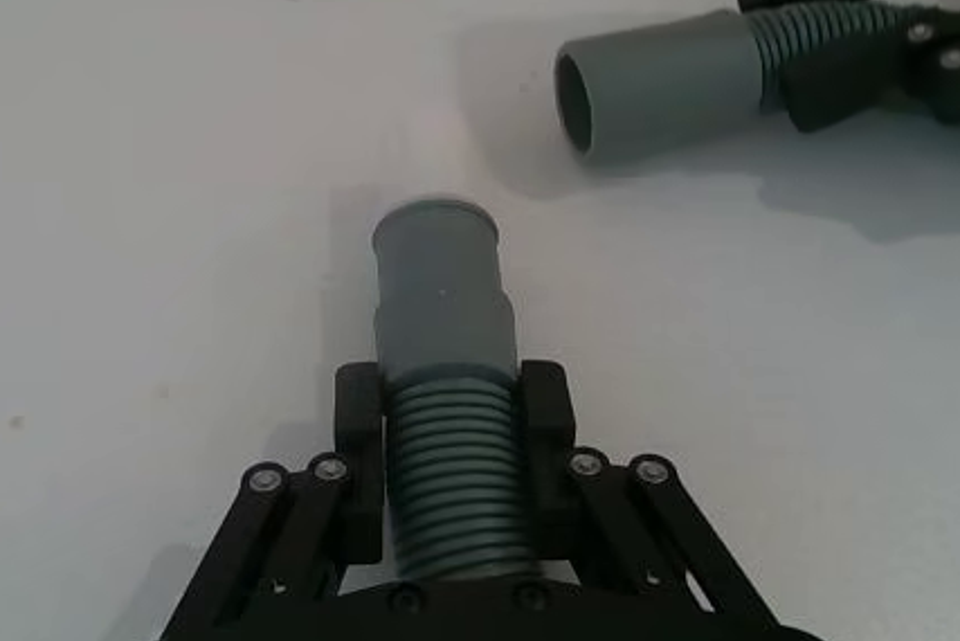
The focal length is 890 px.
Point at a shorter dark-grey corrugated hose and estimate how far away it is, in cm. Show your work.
Location: (444, 316)
Edges: (385, 394), (515, 382)
Span in pixels = √((515 − 385)² + (394 − 382)²) = 131 px
Real span ≈ 2.2 cm
Distance = focal length × real span ÷ span in pixels = 890 × 2.2 ÷ 131 = 14.9 cm
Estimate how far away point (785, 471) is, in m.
0.152
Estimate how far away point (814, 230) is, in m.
0.189
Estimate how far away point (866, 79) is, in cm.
17.0
